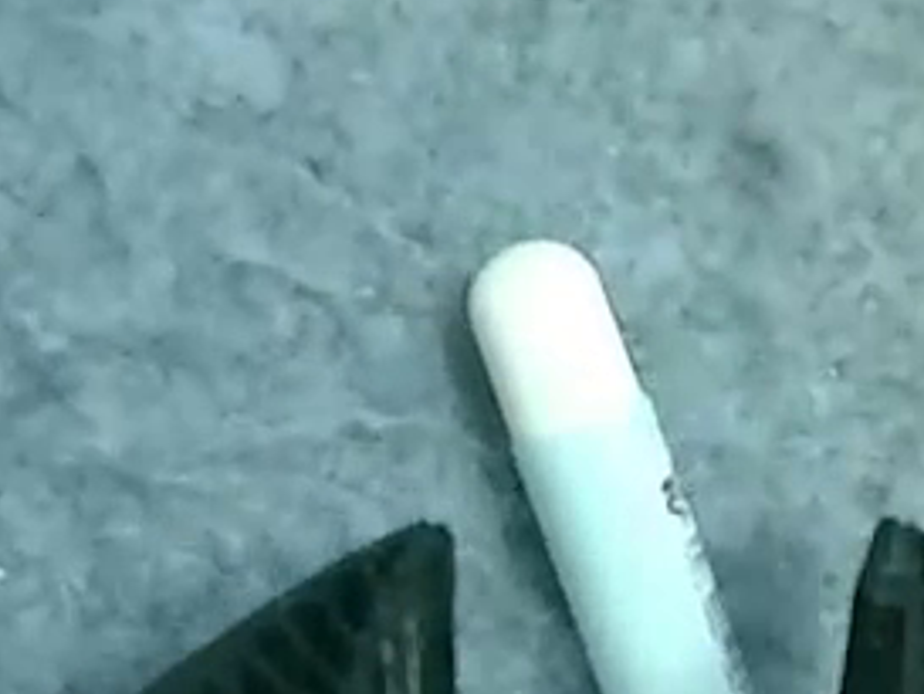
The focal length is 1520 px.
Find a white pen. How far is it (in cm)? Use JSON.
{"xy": [624, 539], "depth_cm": 12.4}
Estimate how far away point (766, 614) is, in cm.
13.4
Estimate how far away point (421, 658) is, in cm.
11.4
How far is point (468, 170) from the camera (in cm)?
13.0
